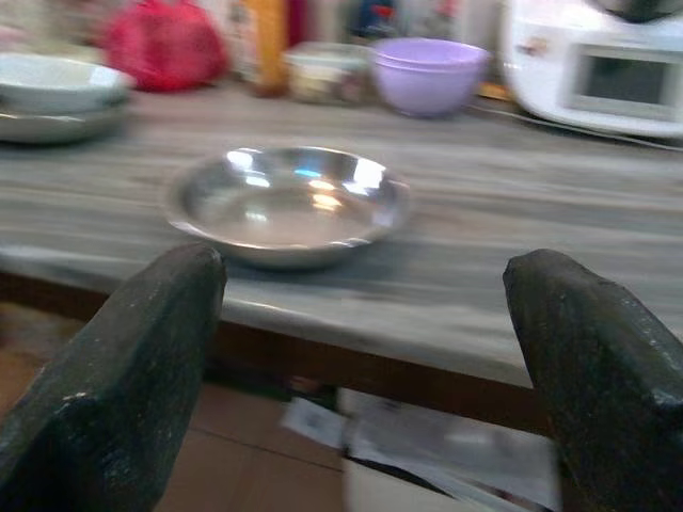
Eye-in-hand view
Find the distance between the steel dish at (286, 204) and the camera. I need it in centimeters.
About 30.4 cm
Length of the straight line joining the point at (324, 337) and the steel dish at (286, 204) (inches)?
About 4.6 in
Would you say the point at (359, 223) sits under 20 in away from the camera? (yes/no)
Yes
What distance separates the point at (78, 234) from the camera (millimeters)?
About 284 mm
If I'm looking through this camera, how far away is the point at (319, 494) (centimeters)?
About 84.9 cm
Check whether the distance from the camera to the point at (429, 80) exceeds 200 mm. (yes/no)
Yes
